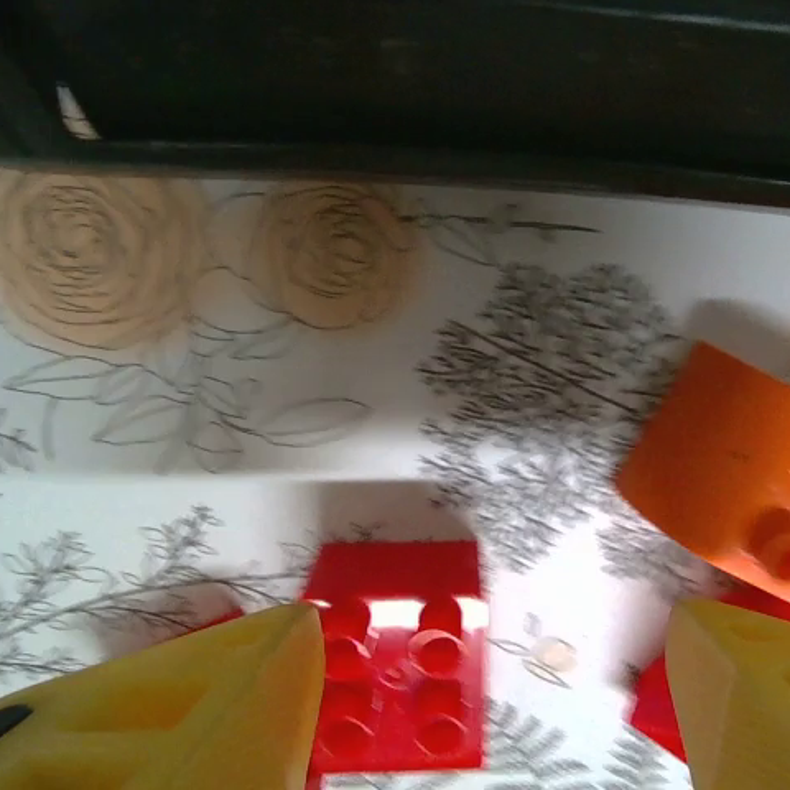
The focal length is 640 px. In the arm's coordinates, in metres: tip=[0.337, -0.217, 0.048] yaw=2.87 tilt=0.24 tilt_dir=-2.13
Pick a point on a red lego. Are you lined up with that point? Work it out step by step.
Red lego: pixel (402, 604)
Where the gripper would land: (485, 560)
Offset right in the image ≈ -0.014 m
Offset up in the image ≈ -0.004 m
Image right, in the arm's axes = (cos(yaw), sin(yaw)) = (cos(2.87), sin(2.87)) = (-0.963, 0.268)
Image up, in the arm's axes = (-sin(yaw), cos(yaw)) = (-0.268, -0.963)
Move = offset right · image right + offset up · image up = -0.014 · (-0.963, 0.268) + (-0.004) · (-0.268, -0.963) = (0.015, 0.000) m
Goal = tip + move = (0.337, -0.217) + (0.015, 0.000) = (0.352, -0.217) m
Length of the move = √(0.015² + 0.000²) = 0.015 m
Lined up (within 0.02 m)? 0.015 < 0.02, so yes
